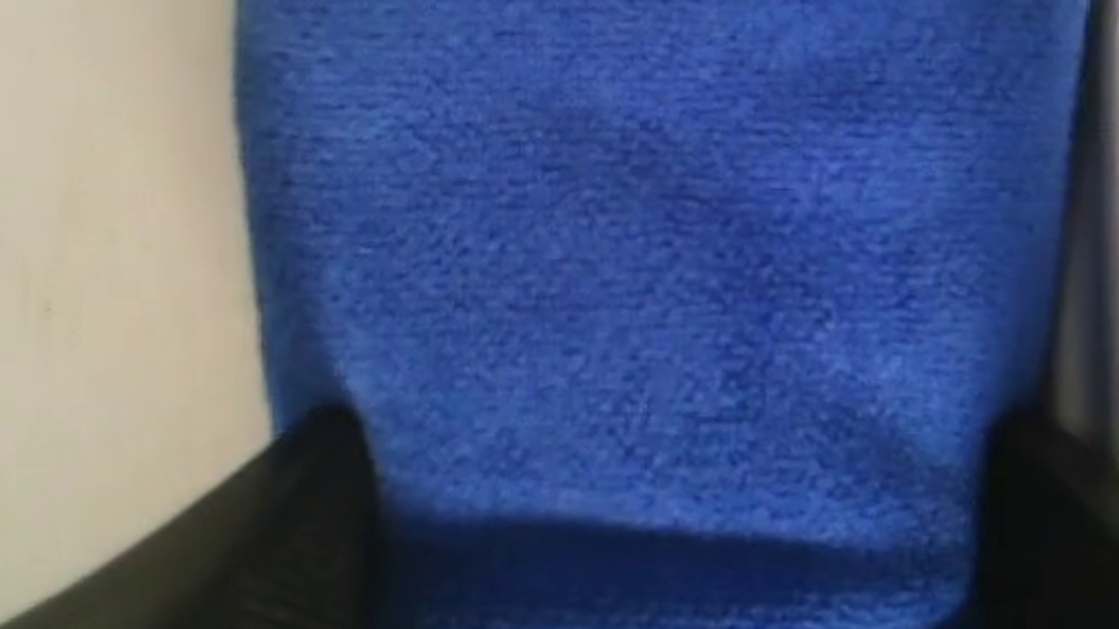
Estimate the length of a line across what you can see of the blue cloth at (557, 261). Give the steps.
Actual size ≈ 7.8 cm
Edge pixels: (255, 261), (1058, 261)
Size in the image = 1058 − 255 = 803 px
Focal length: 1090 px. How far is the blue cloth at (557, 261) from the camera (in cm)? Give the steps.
Distance = focal length × actual size / size in the image = 1090 × 7.8 / 803 = 10.6 cm
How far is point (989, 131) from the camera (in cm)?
10.1
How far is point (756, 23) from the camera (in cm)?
9.8
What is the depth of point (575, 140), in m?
0.101
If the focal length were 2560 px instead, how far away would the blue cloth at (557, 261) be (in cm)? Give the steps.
Distance = focal length × actual size / size in the image = 2560 × 7.8 / 803 = 24.9 cm
